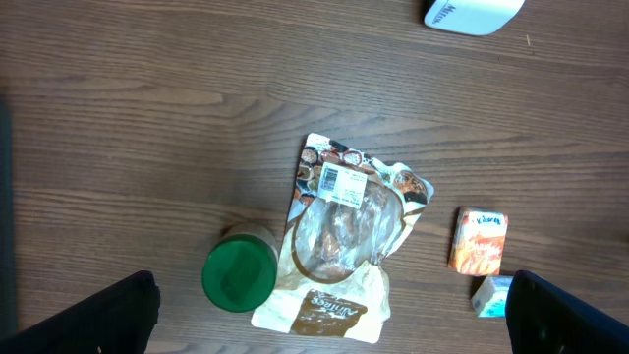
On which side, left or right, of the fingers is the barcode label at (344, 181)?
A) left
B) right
B)
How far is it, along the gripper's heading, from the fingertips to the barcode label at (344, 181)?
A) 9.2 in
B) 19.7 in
A)
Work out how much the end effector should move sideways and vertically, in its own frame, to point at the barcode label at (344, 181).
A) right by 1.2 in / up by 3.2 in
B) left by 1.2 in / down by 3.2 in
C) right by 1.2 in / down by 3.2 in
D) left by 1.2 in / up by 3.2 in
C)
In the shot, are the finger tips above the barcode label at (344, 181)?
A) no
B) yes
A)
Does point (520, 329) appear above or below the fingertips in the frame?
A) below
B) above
A)
